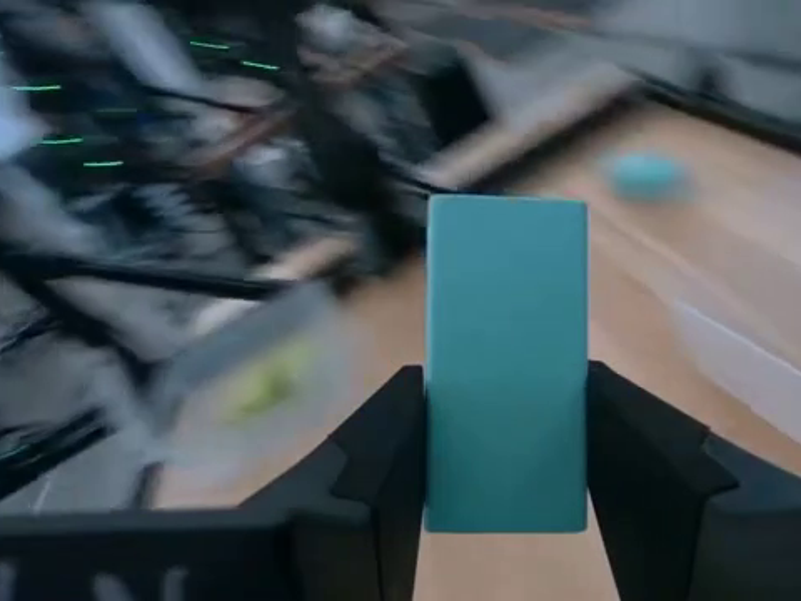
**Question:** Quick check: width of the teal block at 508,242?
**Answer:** 2.8 cm.

